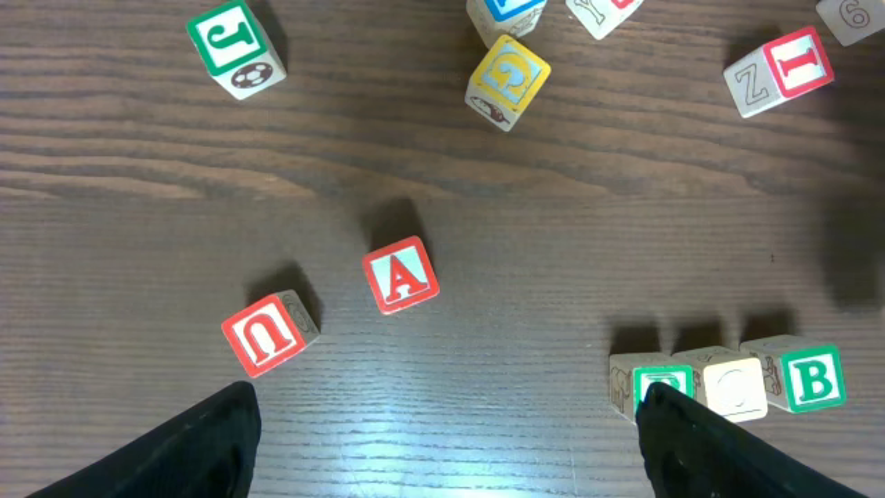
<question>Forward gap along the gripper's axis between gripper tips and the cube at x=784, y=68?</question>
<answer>Approx. 17.0 centimetres.</answer>
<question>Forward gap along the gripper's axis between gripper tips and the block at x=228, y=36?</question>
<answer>Approx. 16.3 centimetres.</answer>
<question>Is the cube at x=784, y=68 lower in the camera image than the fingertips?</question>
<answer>No.</answer>
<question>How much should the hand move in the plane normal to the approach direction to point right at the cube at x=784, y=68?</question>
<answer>17.0 centimetres to the right; 5.6 centimetres up.</answer>
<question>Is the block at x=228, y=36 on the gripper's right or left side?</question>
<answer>Left.</answer>
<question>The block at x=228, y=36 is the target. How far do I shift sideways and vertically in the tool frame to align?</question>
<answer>10.2 centimetres to the left; 7.0 centimetres up.</answer>
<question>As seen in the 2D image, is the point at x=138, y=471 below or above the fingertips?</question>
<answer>Below.</answer>
